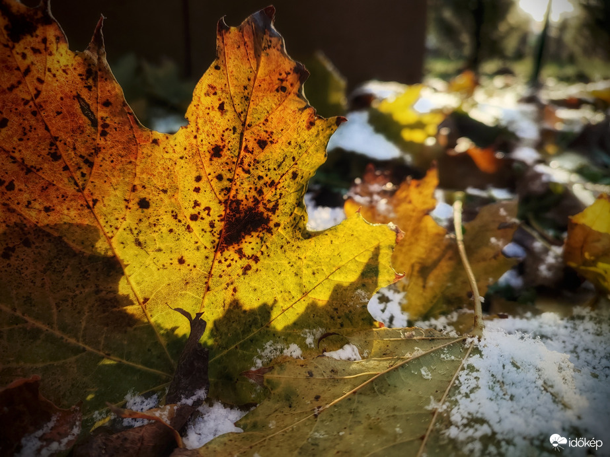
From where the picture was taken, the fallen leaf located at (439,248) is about 206 millimetres away.
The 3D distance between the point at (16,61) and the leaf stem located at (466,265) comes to 184 millimetres.
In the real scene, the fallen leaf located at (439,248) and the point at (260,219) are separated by 88 millimetres, point to point.
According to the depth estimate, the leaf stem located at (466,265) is 201 millimetres from the camera.
